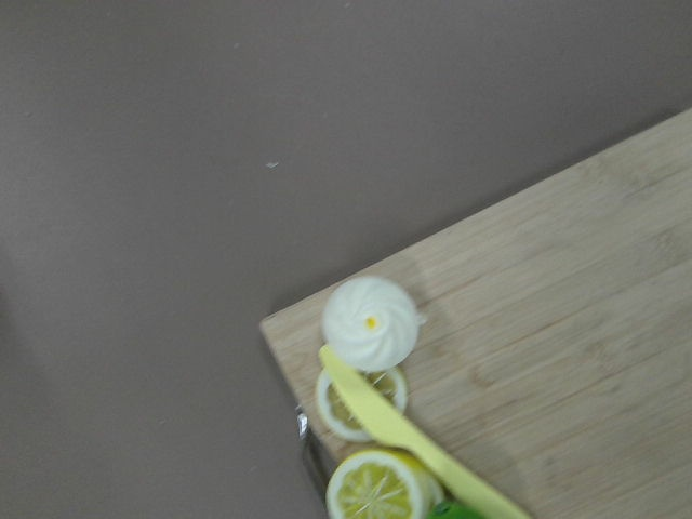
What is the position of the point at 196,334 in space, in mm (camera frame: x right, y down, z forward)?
(-106, 51, 355)

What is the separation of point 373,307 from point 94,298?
20.9cm

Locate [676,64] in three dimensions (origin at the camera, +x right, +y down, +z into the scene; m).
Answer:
(0.228, -0.137, 0.345)

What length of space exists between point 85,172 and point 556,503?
0.395 meters

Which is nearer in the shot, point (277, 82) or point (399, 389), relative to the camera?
point (399, 389)

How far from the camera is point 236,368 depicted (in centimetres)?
35.1

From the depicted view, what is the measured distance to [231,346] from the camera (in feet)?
1.157

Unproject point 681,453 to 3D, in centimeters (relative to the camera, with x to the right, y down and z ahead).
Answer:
(21.2, 12.1, 31.5)

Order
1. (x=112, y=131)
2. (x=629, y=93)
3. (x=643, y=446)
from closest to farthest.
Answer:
(x=643, y=446) → (x=629, y=93) → (x=112, y=131)

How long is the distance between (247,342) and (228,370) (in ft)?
0.076

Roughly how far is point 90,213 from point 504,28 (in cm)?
32.7

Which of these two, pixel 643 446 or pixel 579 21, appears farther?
pixel 579 21

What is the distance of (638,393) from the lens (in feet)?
1.045

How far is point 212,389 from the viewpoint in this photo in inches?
13.82

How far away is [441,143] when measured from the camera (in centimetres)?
35.3

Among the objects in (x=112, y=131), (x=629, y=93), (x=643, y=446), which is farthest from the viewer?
(x=112, y=131)

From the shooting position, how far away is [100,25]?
379 millimetres

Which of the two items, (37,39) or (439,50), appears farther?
(37,39)

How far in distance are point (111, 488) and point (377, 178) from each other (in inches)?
11.25

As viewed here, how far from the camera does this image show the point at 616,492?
0.315 meters

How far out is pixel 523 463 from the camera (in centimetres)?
31.9

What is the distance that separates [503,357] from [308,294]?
136mm

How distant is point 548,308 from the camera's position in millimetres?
326
